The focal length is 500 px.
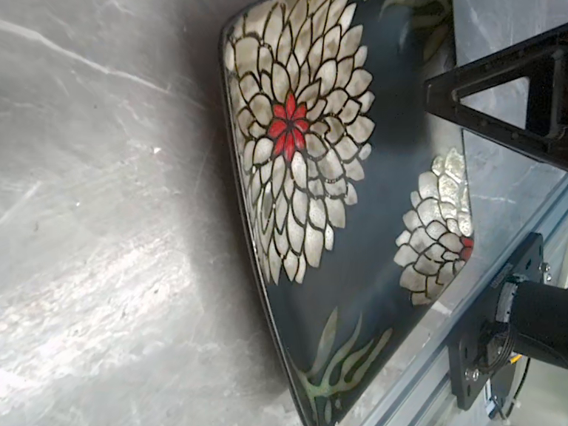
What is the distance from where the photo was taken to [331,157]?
258mm

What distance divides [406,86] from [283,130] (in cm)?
10.8

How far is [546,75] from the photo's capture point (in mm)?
258

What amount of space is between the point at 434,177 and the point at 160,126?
8.22 inches

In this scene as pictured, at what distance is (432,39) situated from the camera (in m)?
0.311

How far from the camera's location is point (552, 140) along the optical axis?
0.770 feet

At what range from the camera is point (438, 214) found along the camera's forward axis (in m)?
0.340

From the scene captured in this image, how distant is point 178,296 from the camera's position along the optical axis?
207 mm

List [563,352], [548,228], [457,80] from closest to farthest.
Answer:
[457,80] < [563,352] < [548,228]

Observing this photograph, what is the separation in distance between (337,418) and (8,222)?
194 mm

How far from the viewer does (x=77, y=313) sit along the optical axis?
174 mm

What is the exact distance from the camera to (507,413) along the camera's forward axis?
0.525m

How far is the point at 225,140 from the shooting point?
0.215 meters

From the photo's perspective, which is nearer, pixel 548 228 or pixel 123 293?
pixel 123 293

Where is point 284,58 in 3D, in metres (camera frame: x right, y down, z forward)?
(-0.001, -0.065, 0.219)

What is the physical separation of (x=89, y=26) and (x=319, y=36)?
0.112 metres

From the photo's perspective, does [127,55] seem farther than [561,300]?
No

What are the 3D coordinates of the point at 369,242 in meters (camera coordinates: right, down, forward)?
(0.048, 0.015, 0.292)

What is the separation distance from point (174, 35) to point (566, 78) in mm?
179

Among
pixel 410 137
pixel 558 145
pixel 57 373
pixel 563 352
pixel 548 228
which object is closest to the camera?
pixel 57 373

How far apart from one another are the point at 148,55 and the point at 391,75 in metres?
0.155

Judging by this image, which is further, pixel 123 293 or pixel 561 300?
pixel 561 300

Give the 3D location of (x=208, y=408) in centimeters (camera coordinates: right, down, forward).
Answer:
(-3.5, 8.1, 22.7)
